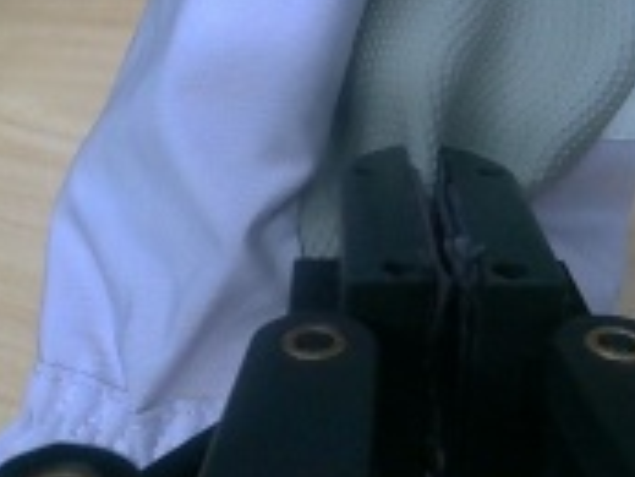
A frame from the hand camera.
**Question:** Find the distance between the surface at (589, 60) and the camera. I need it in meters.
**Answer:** 0.131

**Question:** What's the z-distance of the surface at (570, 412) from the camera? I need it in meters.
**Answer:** 0.068

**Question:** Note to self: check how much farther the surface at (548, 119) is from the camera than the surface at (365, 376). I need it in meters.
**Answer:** 0.067

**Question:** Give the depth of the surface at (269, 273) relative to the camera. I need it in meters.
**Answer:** 0.147

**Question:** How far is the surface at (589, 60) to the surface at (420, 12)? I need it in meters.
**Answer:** 0.030

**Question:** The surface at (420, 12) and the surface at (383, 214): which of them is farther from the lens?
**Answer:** surface at (420, 12)

